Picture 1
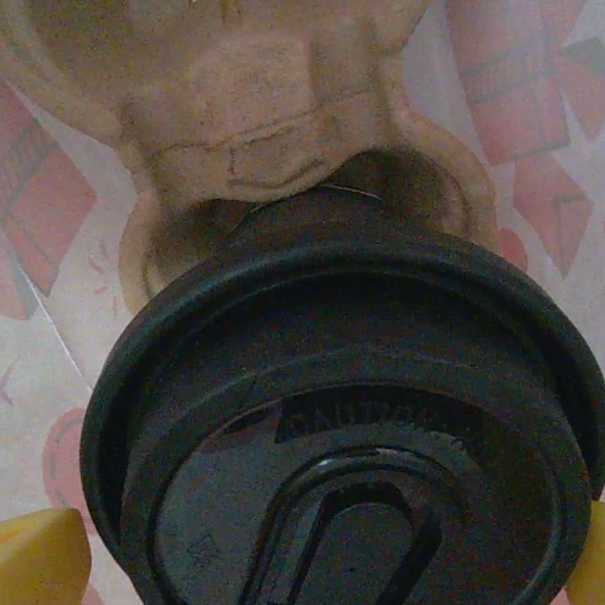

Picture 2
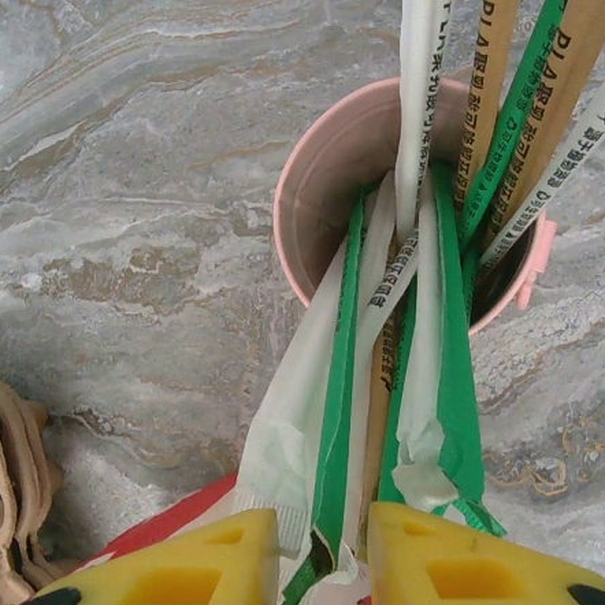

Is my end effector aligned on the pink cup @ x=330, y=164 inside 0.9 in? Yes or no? no
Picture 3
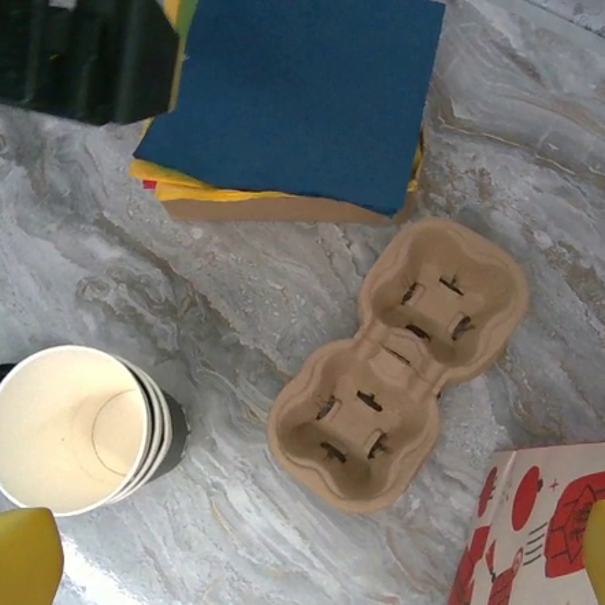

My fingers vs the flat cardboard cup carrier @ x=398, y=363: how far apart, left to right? 2 in right
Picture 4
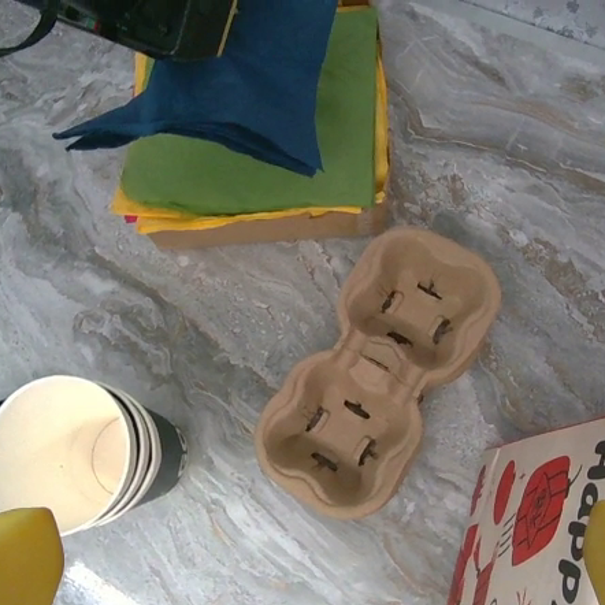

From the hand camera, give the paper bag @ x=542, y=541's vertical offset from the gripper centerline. 4 in down
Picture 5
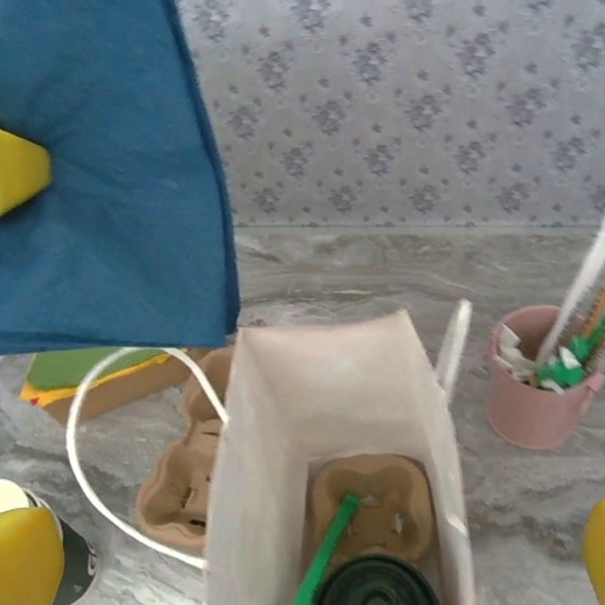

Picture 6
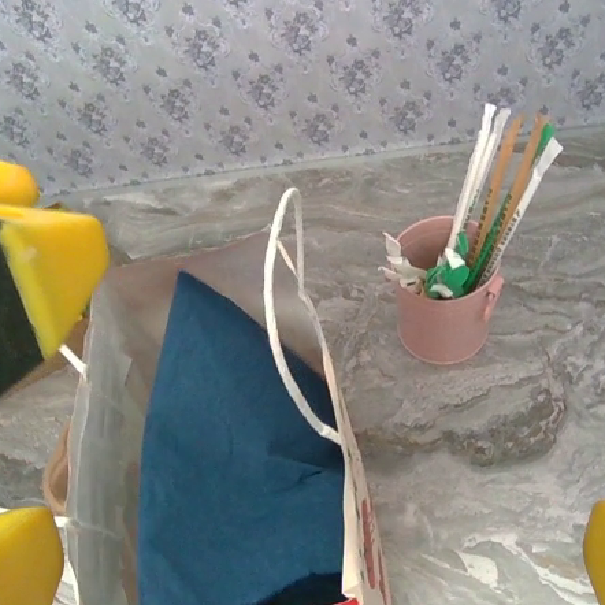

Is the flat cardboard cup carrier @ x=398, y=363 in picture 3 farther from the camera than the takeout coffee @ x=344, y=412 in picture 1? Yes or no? yes
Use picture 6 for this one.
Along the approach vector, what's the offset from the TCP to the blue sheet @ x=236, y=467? 6 in
